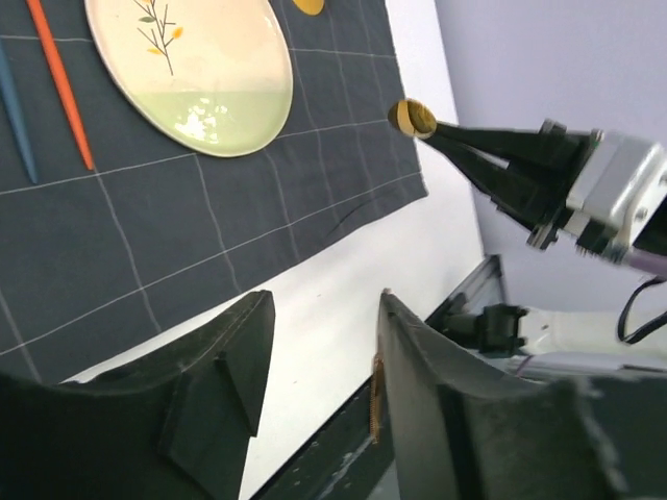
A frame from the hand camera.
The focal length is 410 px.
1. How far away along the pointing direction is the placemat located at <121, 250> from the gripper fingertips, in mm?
around 119 mm
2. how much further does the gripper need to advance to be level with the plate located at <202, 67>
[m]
around 0.290 m
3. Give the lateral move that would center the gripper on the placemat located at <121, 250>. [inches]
6.6 in to the left
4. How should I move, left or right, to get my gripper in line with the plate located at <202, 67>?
left
